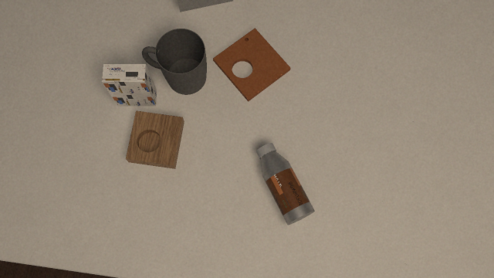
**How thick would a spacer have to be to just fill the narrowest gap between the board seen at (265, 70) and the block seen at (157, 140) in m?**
about 0.10 metres

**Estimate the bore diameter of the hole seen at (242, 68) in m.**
about 0.04 metres

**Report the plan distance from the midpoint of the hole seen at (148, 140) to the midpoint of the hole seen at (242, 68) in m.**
about 0.20 metres

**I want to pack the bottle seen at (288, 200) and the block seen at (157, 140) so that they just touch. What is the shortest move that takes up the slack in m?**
about 0.13 metres

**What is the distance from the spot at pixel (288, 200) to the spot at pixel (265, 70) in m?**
about 0.23 metres

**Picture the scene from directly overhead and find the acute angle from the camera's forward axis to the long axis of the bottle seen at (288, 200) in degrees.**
about 26 degrees

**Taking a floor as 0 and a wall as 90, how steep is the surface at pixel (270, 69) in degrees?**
about 0 degrees

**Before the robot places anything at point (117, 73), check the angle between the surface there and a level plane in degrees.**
about 0 degrees

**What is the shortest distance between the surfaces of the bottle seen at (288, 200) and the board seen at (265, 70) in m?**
about 0.09 metres

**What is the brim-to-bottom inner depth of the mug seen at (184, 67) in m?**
about 0.10 metres

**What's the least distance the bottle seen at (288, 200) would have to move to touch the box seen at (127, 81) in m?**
about 0.19 metres

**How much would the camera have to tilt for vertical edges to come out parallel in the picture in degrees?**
about 73 degrees

